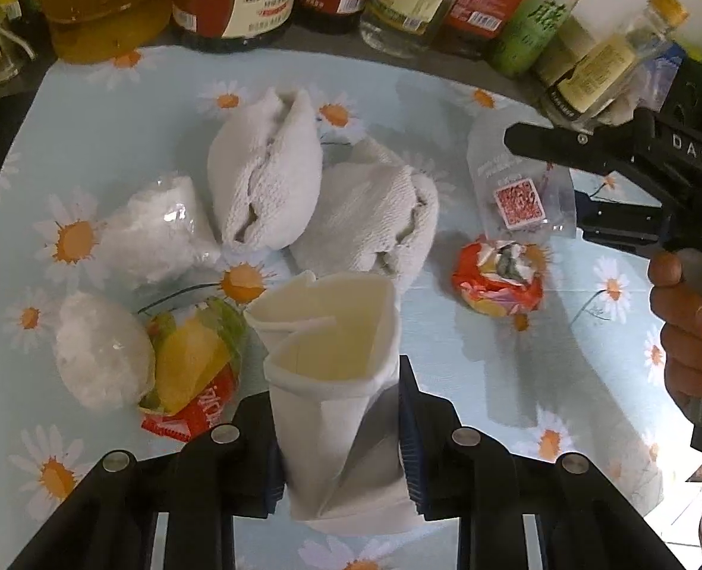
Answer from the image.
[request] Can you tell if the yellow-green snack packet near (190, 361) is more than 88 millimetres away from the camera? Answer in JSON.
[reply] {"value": true}
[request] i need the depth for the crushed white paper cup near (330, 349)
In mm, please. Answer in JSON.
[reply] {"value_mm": 76}
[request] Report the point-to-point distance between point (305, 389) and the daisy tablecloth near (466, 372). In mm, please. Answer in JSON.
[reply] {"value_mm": 164}
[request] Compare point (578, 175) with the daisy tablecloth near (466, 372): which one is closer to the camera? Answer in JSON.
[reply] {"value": "daisy tablecloth near (466, 372)"}
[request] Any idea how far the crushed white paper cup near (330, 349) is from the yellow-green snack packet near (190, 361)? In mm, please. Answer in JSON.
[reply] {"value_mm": 103}
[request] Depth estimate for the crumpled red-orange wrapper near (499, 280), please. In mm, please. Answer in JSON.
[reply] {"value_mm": 193}
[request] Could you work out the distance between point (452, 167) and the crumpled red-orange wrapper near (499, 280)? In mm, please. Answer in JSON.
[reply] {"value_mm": 102}
